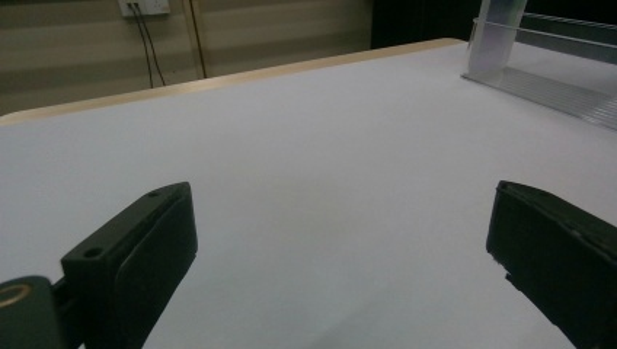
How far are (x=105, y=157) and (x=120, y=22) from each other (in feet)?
3.889

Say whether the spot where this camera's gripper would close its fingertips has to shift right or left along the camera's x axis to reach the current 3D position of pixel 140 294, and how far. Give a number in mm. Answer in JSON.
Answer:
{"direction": "left", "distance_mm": 45}

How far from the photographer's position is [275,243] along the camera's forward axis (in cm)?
19.8

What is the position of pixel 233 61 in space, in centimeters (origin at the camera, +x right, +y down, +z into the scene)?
(-36.2, -54.3, 151.4)

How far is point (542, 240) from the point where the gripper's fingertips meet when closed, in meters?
0.061

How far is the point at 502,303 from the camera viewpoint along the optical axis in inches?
6.50

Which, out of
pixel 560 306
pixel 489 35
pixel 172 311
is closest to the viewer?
pixel 560 306

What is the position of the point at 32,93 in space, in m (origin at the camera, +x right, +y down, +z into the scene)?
(-1.009, -0.296, 1.145)

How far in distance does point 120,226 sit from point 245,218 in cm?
14.9

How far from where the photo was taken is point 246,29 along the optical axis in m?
1.469

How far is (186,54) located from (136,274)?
4.939 feet

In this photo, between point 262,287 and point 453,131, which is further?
point 453,131

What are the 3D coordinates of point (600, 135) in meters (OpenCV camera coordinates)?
(0.282, -0.038, 0.304)

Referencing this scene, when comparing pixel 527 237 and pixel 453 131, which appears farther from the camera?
pixel 453 131

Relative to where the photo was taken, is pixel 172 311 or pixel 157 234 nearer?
pixel 157 234

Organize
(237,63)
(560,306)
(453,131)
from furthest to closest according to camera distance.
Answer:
(237,63) > (453,131) > (560,306)

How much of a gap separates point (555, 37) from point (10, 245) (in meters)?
0.496

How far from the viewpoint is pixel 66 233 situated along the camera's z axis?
8.05 inches

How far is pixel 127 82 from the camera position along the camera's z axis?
1.288 meters

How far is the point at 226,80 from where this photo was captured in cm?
48.2

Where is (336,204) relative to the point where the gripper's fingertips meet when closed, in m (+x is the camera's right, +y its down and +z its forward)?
(0.010, 0.014, 0.114)

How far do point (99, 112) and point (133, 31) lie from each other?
1.099 metres

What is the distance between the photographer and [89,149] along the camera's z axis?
283mm

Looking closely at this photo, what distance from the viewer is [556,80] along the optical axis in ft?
1.313

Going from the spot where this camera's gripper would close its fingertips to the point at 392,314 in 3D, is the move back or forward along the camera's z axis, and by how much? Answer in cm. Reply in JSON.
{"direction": "forward", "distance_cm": 4.7}

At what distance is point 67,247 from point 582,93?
518 mm

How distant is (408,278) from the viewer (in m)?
0.177
